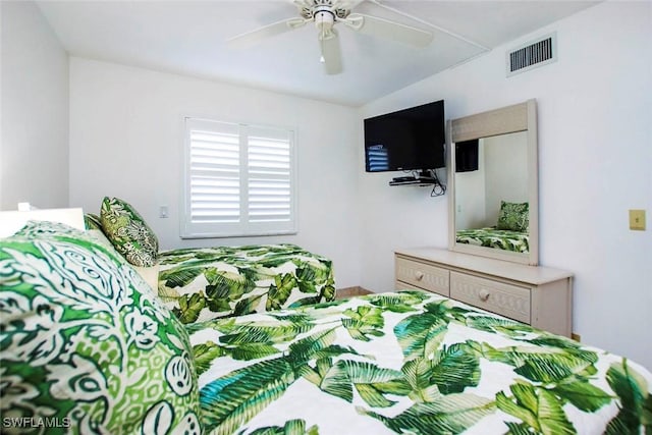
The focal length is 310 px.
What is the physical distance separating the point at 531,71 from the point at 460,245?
147 cm

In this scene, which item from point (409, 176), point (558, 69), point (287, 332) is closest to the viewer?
point (287, 332)

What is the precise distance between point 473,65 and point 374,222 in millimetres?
2003

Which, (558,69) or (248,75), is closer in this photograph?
(558,69)

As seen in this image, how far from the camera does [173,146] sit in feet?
10.3

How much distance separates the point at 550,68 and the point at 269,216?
9.42 ft

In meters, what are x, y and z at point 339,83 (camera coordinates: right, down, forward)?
(0.15, -1.43, 3.30)

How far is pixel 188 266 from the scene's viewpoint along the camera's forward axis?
2133 millimetres

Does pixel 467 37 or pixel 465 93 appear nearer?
pixel 467 37

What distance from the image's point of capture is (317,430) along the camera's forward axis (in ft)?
2.16

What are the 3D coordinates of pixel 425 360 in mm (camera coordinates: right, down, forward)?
(302, 434, 943)

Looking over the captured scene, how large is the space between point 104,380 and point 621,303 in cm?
259

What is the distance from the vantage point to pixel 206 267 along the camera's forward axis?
212 cm

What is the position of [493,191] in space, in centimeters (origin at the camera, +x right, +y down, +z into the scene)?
(138, -22, 255)

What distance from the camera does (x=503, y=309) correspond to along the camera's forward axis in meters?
2.03

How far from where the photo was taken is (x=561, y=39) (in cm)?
215

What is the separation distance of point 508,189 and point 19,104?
329 centimetres

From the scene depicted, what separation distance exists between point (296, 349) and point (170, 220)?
2.64 m

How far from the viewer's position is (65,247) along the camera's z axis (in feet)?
1.96

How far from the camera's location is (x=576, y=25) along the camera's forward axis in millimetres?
2070

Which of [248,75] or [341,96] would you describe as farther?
[341,96]

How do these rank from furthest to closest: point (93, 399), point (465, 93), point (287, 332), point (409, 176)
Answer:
point (409, 176)
point (465, 93)
point (287, 332)
point (93, 399)

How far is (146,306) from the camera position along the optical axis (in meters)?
0.66
